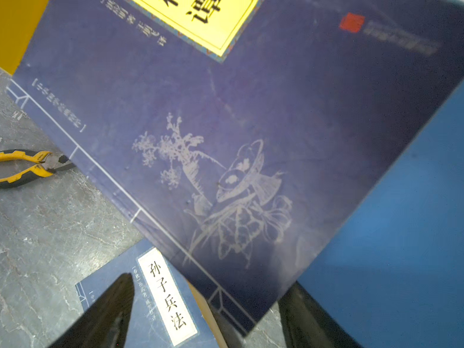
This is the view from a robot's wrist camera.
How wide does the hand have to open to take the label near x=178, y=322? Reply in plain English. 30 mm, roughly.
Need to know the nearer one: the label near x=178, y=322 or the top navy book. Reply in plain English. It looks like the top navy book is nearer.
Not the pixel distance, the real one: how far is the top navy book near x=235, y=115 from the label near x=178, y=322? Reply in plain English. roughly 218 mm
